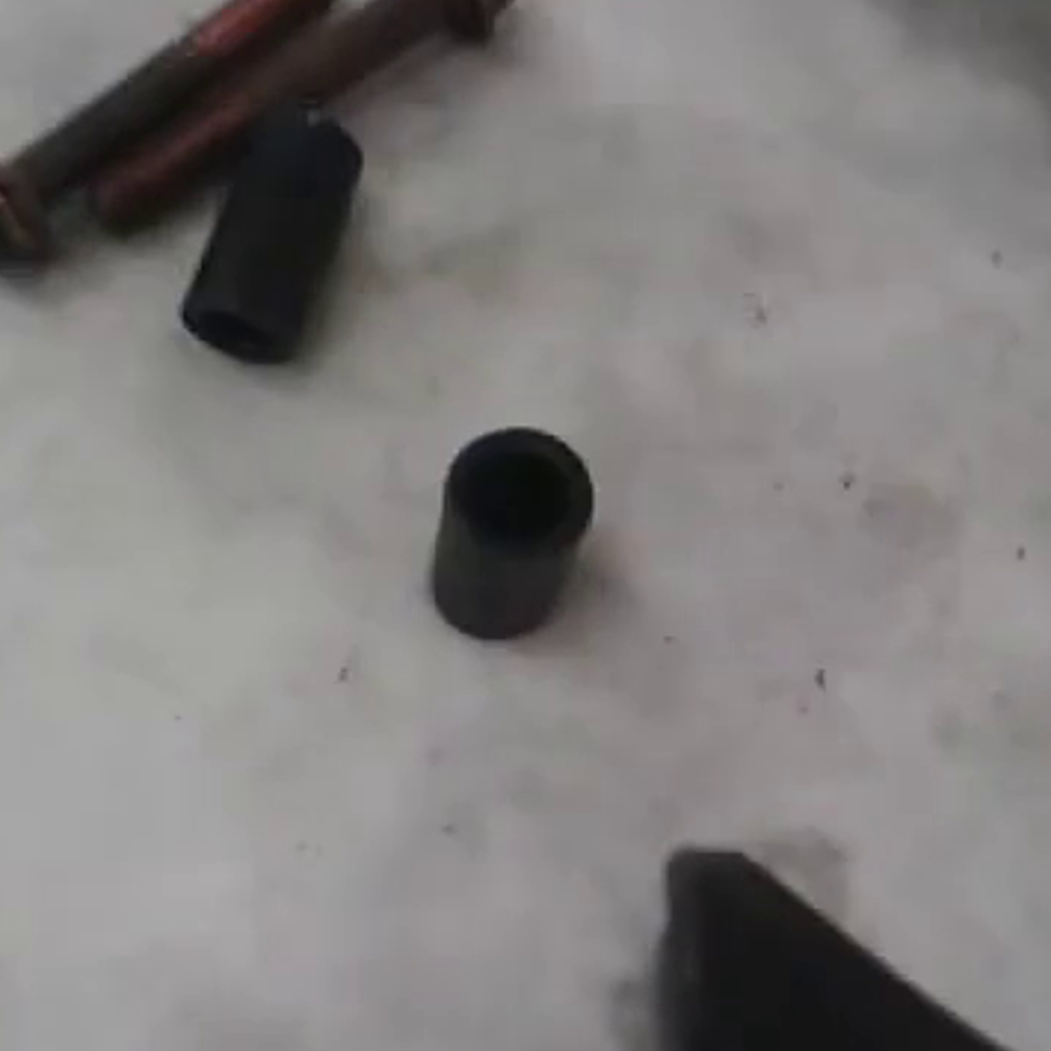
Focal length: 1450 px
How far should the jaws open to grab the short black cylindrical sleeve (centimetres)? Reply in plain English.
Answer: Probably around 1.7cm.
